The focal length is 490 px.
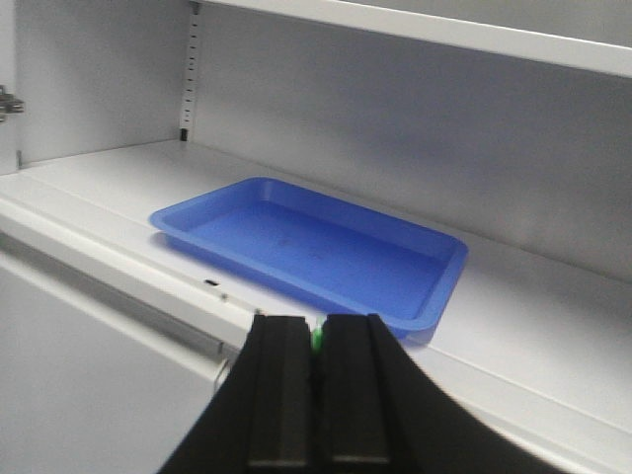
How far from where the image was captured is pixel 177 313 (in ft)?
1.562

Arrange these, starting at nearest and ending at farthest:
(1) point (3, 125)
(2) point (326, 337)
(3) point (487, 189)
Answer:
(2) point (326, 337) → (1) point (3, 125) → (3) point (487, 189)

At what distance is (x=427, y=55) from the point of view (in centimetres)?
74.2

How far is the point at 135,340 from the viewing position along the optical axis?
51.2 centimetres

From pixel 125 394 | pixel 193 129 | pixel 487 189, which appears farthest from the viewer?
pixel 193 129

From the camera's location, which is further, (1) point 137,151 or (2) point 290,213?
(1) point 137,151

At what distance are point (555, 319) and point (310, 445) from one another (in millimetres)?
552

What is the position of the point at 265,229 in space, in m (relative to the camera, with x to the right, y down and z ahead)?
(-0.066, 0.011, 0.634)

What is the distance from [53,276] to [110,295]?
0.305ft

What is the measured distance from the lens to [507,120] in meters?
0.715

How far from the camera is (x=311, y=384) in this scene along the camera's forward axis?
9.3 centimetres

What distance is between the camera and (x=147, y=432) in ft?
1.741

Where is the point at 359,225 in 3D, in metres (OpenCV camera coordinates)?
(0.061, 0.007, 0.680)

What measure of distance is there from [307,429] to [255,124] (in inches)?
33.64

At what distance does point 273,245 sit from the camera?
59.3 centimetres

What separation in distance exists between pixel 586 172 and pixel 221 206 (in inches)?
19.84

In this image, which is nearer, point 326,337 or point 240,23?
point 326,337

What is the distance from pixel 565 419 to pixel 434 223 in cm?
41.7

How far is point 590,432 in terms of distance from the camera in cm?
38.8

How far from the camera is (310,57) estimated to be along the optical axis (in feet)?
2.696

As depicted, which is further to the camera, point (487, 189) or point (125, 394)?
point (487, 189)

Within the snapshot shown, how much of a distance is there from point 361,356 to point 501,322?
468 millimetres

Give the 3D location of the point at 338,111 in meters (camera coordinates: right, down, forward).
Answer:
(0.037, -0.185, 0.823)
